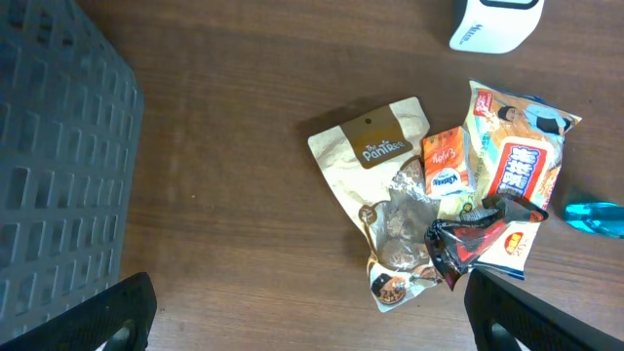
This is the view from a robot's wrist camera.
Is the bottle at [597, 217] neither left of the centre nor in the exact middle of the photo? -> Yes
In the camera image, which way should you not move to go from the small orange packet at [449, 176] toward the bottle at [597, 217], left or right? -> Left
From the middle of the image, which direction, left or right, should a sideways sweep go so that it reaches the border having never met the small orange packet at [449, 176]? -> Left
